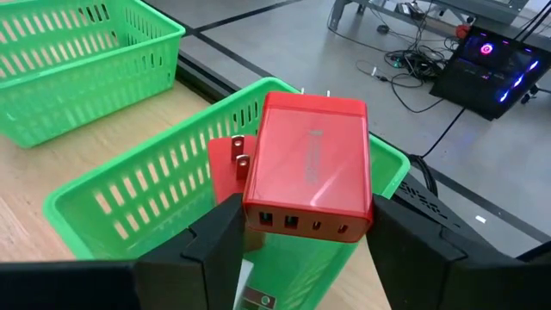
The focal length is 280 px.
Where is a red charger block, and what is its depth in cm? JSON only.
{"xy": [311, 159], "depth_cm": 10.9}
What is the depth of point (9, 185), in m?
0.19
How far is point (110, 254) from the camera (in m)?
0.15
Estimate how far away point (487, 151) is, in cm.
159.1
